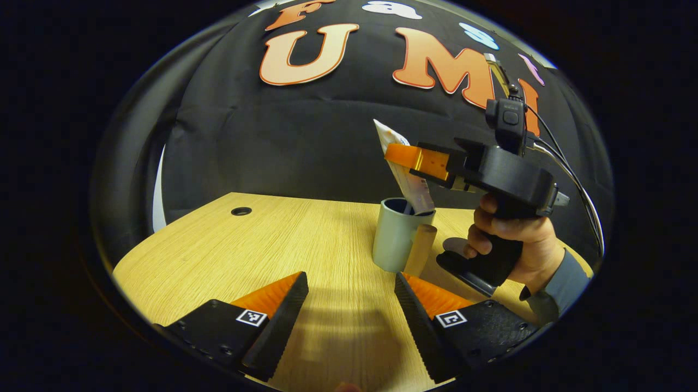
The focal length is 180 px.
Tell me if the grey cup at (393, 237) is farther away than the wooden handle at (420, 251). Yes
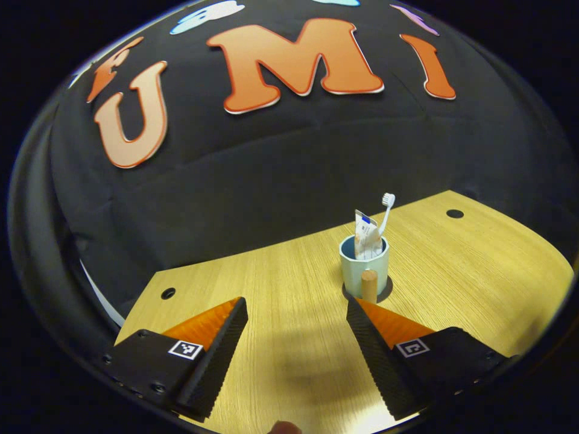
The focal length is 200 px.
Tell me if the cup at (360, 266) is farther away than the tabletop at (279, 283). No
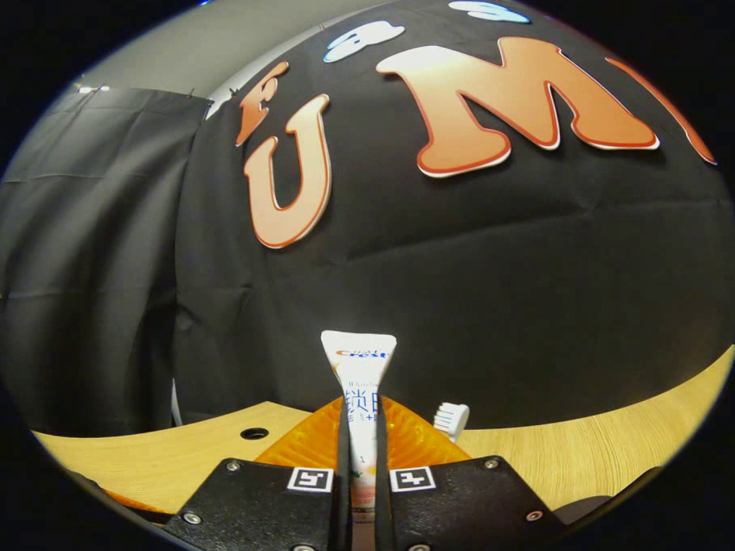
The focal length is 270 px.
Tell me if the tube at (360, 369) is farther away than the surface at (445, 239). No
